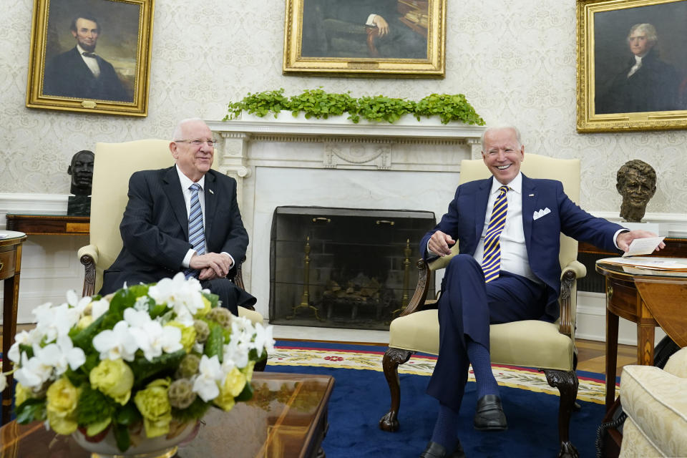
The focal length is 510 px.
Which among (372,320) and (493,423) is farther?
(372,320)

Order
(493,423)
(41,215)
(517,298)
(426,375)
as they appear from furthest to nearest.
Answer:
(41,215), (426,375), (517,298), (493,423)

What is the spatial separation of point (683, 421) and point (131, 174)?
2.70 metres

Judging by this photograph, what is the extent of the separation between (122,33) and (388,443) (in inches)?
171

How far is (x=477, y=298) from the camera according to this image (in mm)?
2023

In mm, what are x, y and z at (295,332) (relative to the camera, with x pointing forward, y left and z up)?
(4402, 420, -900)

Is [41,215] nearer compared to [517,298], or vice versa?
[517,298]

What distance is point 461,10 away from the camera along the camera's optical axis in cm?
469

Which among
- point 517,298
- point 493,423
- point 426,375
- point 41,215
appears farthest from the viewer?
point 41,215

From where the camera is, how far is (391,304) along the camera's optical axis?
475cm

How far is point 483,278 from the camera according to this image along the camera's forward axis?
6.89 ft

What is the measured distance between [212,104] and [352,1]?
5.39 ft

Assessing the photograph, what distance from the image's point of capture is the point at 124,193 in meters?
2.81

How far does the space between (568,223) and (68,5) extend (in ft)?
15.1

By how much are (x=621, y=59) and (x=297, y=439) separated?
4.45 m

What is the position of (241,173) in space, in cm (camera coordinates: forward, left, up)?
(459, 92, 50)

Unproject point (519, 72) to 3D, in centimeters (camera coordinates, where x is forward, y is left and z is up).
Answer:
(460, -160, 142)

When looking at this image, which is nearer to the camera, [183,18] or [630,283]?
[630,283]

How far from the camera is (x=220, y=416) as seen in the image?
1354mm

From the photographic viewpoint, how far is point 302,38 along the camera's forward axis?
4.75 meters

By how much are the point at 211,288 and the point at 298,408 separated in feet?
3.54

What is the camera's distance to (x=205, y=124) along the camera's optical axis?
2748mm

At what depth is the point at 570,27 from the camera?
451cm
